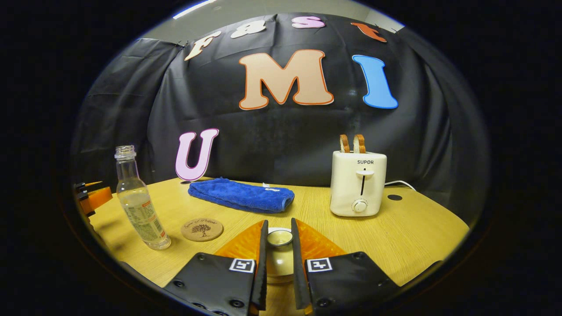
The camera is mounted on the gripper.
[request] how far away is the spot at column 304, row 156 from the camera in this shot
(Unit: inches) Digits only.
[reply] 24.0
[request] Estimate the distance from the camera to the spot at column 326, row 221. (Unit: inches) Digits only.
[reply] 12.0
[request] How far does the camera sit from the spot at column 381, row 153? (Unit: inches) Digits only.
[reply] 19.9
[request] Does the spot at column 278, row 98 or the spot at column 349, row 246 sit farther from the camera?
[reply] spot at column 278, row 98
